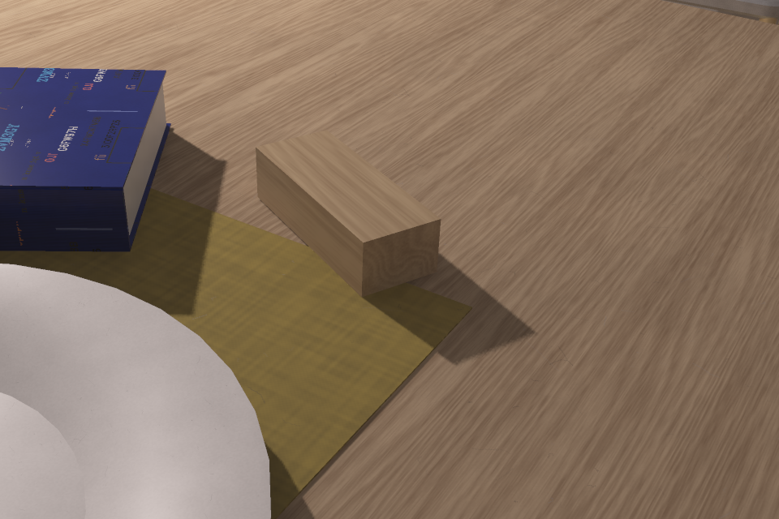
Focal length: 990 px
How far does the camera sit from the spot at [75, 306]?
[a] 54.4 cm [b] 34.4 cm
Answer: [b]
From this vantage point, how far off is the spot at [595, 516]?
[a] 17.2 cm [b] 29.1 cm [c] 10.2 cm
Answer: [b]
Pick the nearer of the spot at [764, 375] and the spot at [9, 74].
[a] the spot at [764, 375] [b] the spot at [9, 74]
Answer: [a]
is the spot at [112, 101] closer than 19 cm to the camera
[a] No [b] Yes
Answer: [a]
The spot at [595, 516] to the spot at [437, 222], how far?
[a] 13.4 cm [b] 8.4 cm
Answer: [a]
